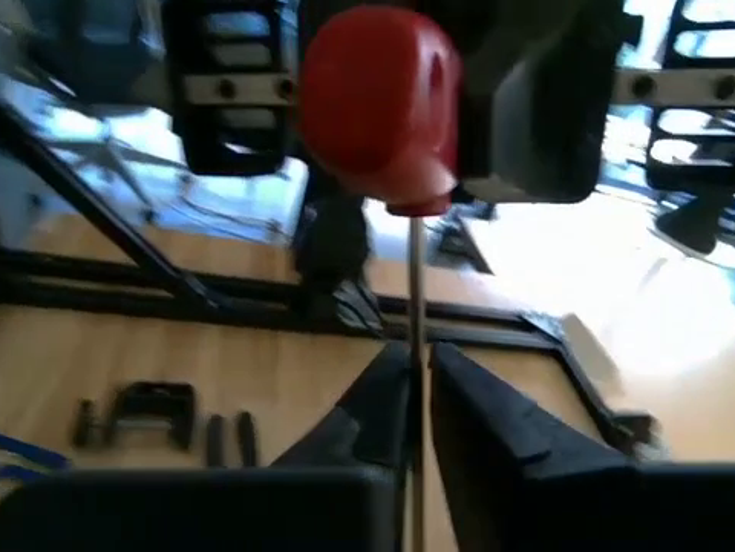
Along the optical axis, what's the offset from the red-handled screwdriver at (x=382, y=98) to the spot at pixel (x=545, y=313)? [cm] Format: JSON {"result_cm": 72}
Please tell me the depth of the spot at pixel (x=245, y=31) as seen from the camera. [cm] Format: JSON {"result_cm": 15}
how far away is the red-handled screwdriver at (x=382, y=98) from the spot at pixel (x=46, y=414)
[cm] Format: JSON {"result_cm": 51}
